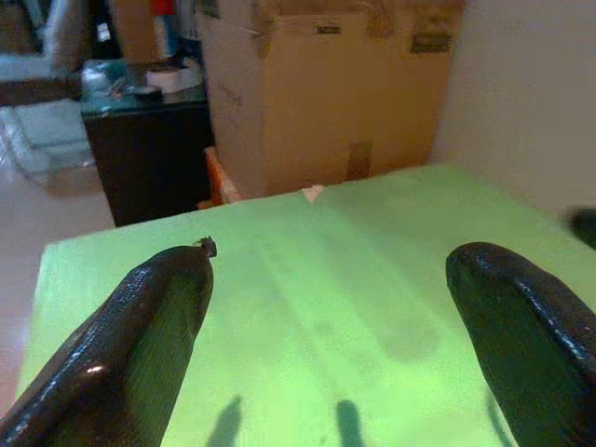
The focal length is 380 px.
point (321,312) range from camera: 14.4 in
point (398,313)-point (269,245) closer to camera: point (398,313)
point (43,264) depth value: 16.1 in
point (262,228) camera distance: 18.6 in
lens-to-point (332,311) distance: 14.5 in
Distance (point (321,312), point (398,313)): 3.0 in
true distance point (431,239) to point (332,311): 7.2 in
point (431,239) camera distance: 18.7 in
